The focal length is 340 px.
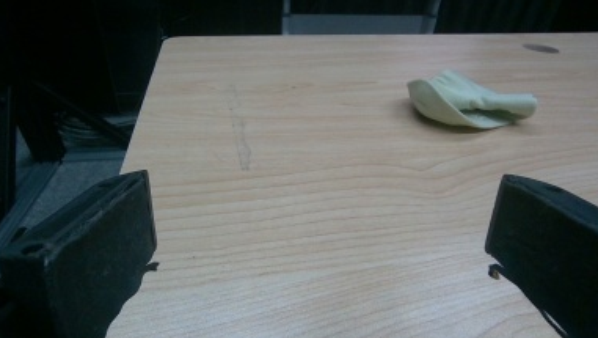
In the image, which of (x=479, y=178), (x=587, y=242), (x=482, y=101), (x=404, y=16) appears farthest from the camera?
(x=404, y=16)

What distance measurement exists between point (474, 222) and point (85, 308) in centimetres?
19.5

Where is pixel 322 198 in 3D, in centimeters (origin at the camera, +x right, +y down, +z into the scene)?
(1.4, 1.8, 20.7)

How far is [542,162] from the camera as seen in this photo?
251 millimetres

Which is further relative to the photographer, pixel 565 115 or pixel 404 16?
pixel 404 16

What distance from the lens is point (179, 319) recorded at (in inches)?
5.40

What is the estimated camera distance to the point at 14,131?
3.446 ft

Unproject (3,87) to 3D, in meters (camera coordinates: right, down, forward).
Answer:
(-0.904, -0.250, 1.011)

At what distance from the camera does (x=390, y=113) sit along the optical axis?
30.9 centimetres

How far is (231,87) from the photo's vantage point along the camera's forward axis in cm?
34.6

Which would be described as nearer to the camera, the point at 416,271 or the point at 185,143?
the point at 416,271

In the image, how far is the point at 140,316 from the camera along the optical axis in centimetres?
13.7

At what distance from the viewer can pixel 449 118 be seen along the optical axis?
0.934ft

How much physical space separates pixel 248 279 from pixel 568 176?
0.230 metres

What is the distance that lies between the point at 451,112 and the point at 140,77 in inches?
61.52

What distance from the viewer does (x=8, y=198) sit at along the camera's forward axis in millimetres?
980

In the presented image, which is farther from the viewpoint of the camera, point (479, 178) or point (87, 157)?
point (87, 157)

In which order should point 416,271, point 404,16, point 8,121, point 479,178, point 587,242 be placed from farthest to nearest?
point 404,16 → point 8,121 → point 479,178 → point 416,271 → point 587,242

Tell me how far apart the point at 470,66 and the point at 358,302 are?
397 mm

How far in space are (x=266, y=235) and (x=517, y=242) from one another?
0.399ft

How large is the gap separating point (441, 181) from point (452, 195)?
1.5 centimetres

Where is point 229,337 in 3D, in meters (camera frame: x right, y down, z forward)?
(-0.027, 0.067, 0.133)

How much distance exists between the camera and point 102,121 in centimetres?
124.0
